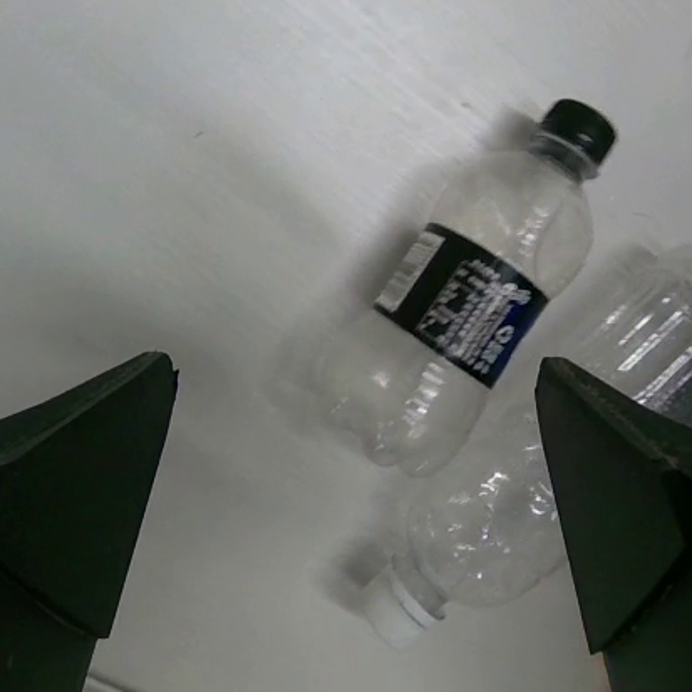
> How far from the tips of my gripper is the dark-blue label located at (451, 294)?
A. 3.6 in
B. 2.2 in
A
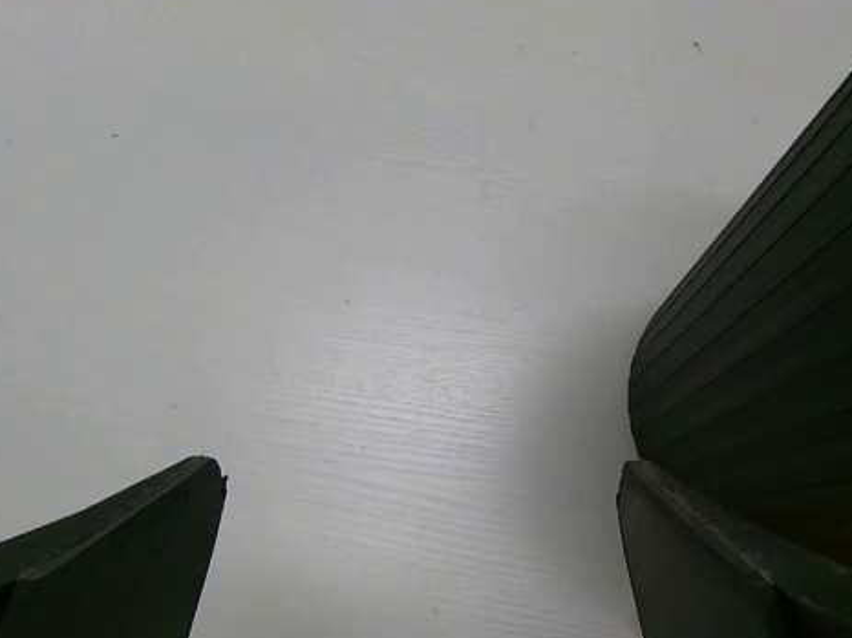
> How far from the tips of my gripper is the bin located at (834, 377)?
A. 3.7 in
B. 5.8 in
B
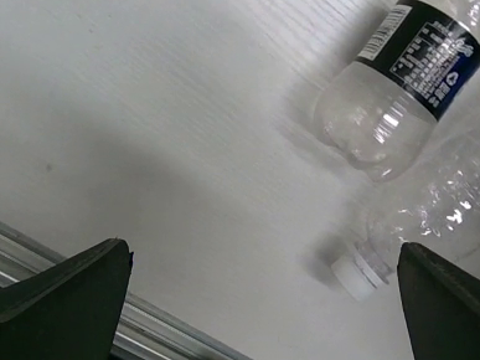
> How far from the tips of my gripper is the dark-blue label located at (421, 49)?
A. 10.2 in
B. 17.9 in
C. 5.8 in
C
